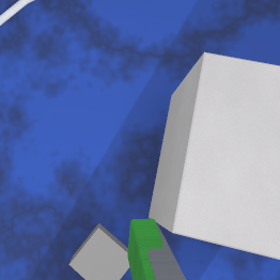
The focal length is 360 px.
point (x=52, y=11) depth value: 29.5cm
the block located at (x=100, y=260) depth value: 24.4cm
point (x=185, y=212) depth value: 18.9cm
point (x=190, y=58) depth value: 30.3cm
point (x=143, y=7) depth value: 30.4cm
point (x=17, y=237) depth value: 26.8cm
